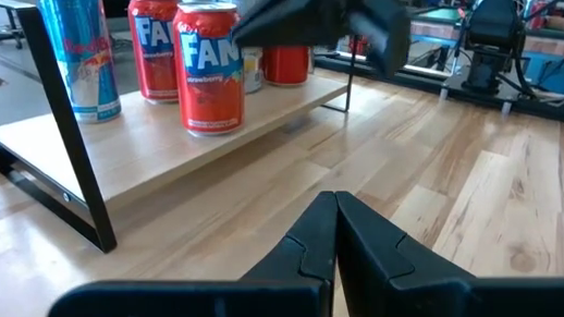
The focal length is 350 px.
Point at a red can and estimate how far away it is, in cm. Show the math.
Pixel: (209, 68)
Edges: (205, 3), (213, 134)
Span in pixels = sqrt((213 - 205)^2 + (134 - 3)^2) = 131 px
Actual span: about 12.3 cm
Depth = focal length * actual span / span in pixels = 350 * 12.3 / 131 = 32.9 cm
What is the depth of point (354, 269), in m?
0.08
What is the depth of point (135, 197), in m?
0.27
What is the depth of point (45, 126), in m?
0.35
